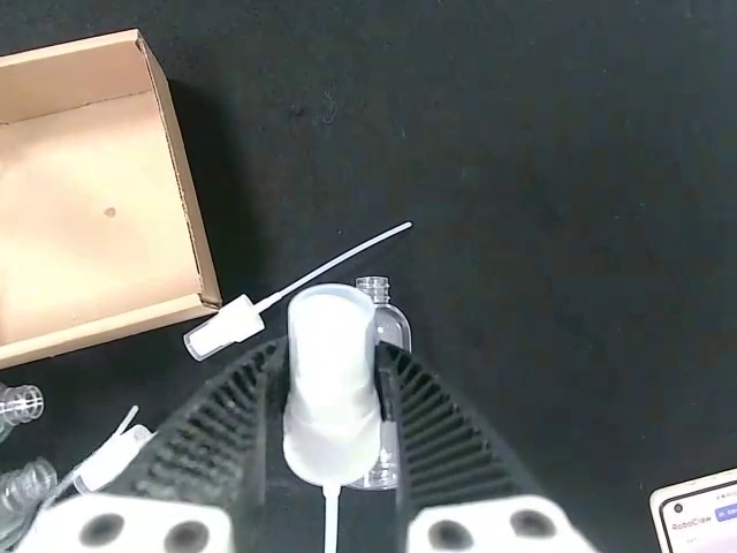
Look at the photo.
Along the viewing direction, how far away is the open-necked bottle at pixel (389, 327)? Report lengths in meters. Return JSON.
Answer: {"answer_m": 0.276}
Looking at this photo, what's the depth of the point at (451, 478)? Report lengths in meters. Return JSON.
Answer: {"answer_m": 0.089}
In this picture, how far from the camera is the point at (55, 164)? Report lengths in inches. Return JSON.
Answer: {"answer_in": 12.1}
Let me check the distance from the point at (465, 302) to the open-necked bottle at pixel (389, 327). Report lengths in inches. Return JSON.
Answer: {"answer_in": 2.4}
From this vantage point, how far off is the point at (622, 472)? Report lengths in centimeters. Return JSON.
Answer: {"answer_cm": 30.7}
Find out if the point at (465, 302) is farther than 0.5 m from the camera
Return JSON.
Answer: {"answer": false}
